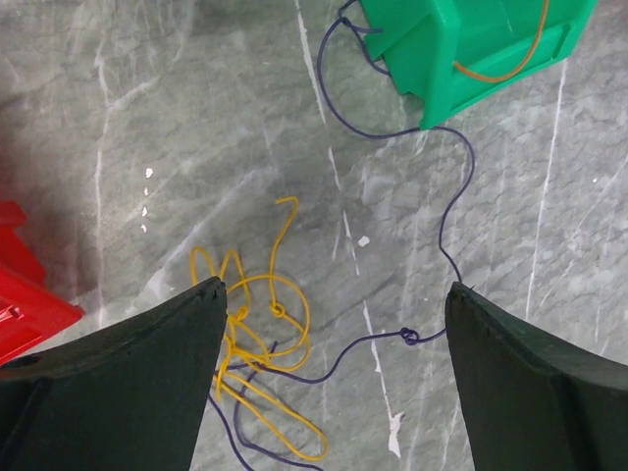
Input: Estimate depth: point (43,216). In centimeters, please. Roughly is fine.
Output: 22cm.
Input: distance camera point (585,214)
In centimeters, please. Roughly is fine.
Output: 31cm.
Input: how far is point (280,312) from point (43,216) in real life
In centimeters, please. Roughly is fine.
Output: 13cm.
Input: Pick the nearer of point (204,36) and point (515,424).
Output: Point (515,424).
